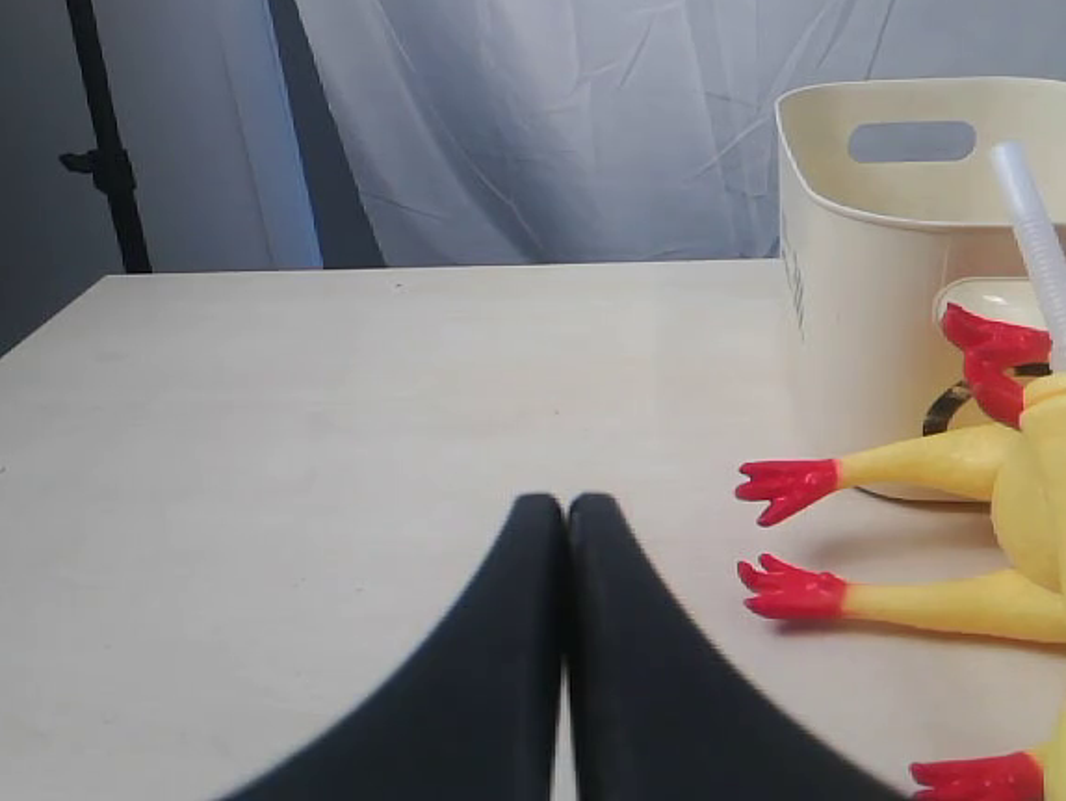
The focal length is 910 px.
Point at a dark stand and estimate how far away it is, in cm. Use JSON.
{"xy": [97, 95], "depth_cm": 75.3}
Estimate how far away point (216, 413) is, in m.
0.527
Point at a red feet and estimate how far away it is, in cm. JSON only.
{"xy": [784, 487], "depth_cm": 37.8}
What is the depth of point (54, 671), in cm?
36.5
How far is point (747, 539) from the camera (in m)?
0.409
